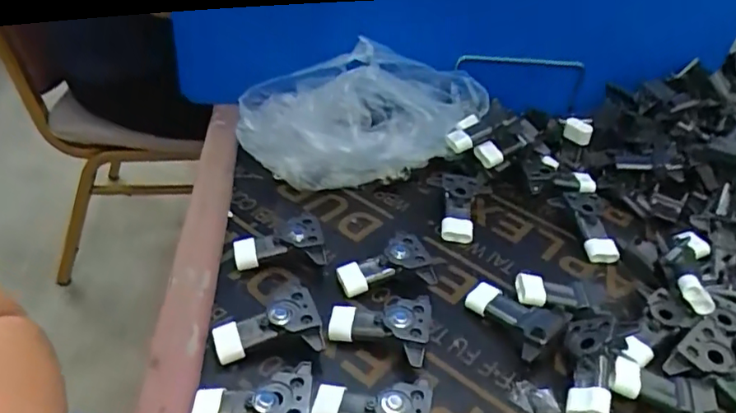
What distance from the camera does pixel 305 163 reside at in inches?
18.44

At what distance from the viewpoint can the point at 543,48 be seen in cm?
58.4

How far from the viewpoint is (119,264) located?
4.462 ft

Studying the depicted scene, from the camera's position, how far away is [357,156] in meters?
0.469

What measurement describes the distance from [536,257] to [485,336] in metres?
0.109

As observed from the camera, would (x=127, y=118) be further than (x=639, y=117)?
Yes

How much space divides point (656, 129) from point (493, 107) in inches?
7.64

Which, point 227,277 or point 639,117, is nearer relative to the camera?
point 227,277

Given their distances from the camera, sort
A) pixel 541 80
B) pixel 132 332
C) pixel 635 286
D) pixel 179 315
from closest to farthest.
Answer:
pixel 179 315
pixel 635 286
pixel 541 80
pixel 132 332

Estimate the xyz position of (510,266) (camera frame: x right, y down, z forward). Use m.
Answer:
(0.115, 0.049, 0.454)

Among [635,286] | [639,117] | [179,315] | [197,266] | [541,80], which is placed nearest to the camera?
[179,315]

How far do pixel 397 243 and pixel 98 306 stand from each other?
1.195 meters

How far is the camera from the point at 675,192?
1.784ft

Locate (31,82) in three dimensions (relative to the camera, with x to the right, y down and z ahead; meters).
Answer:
(-0.611, -0.225, 1.015)

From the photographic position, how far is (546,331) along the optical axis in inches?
14.50

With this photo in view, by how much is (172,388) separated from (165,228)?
3.529 feet

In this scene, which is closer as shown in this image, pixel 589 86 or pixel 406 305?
pixel 406 305

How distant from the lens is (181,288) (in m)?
0.387

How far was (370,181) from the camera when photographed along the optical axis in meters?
0.505

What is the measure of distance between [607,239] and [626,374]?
14.6cm

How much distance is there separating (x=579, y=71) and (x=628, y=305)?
1.185 ft

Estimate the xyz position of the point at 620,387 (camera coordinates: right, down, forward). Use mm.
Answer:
(158, 114, 350)

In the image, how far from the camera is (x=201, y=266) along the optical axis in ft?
1.303
